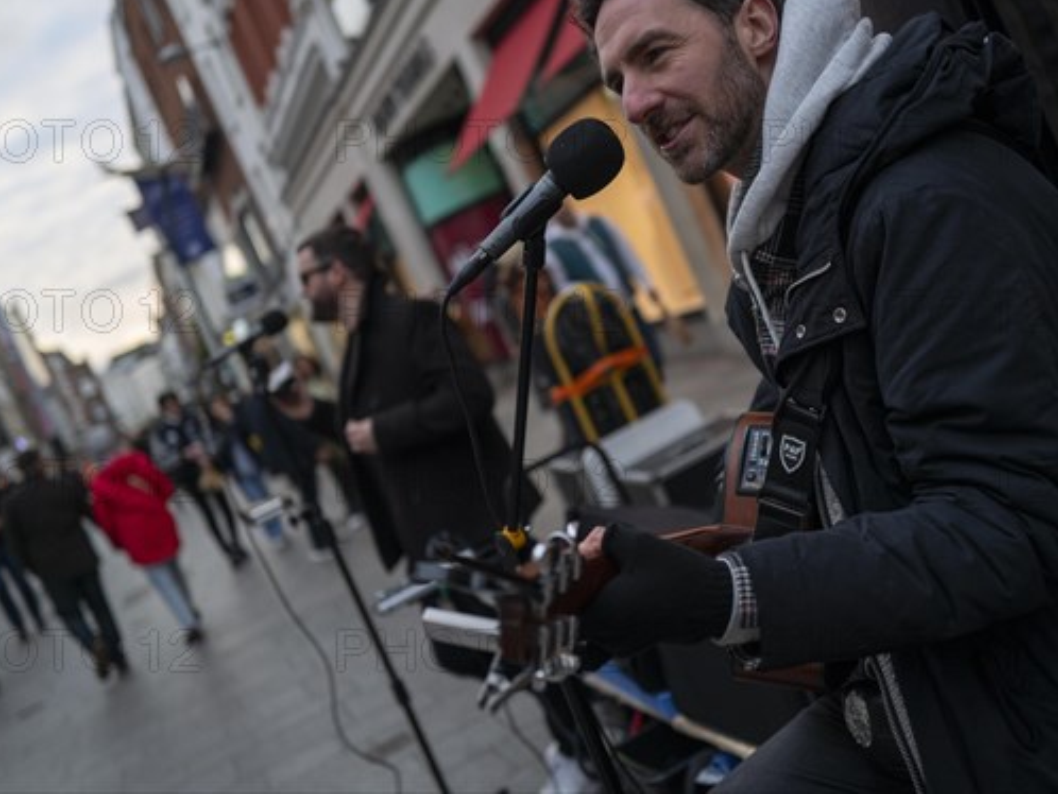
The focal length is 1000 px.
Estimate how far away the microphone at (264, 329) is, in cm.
411.7
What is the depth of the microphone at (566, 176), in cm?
168.9
